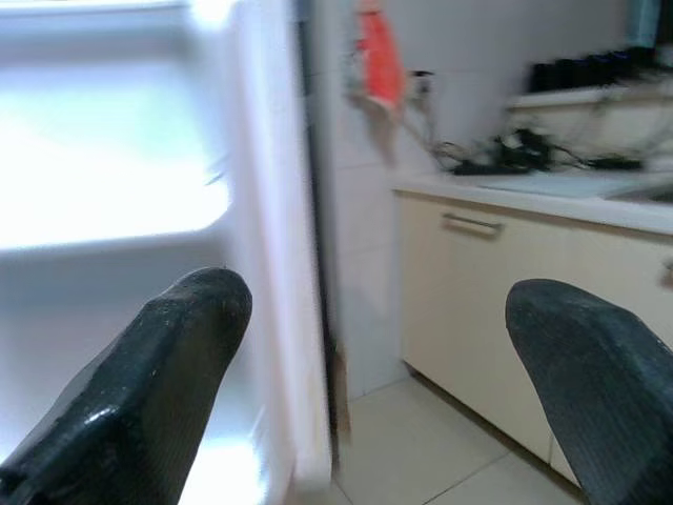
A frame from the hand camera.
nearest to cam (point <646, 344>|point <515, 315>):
point <646, 344>
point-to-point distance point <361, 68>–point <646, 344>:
1.012 m
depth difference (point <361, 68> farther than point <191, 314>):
0.907 m
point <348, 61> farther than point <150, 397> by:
0.905 m
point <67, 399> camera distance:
0.058 m
